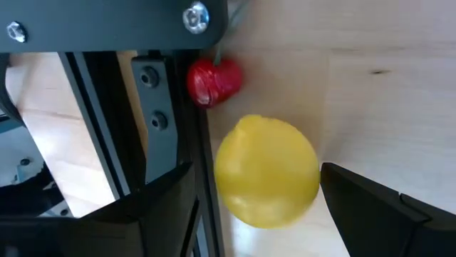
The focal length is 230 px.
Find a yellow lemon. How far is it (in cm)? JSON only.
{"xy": [266, 171], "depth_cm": 9.1}
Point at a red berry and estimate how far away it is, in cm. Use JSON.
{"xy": [214, 80], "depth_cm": 9.5}
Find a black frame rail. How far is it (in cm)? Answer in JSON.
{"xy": [142, 93], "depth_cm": 10.2}
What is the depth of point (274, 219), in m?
0.094
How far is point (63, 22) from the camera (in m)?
0.097
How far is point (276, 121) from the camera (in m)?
0.099
